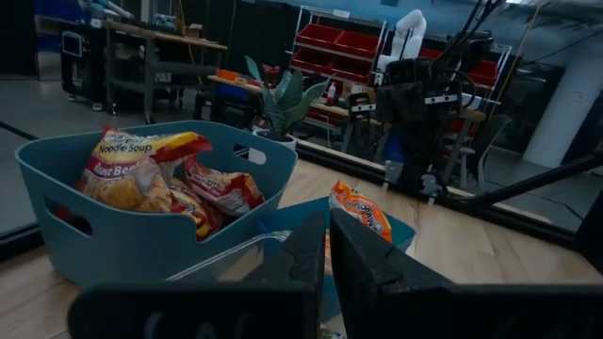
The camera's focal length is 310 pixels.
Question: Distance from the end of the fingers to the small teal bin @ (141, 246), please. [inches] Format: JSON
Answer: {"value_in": 7.4}

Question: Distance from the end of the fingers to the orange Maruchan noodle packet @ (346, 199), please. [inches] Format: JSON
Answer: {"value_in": 11.4}

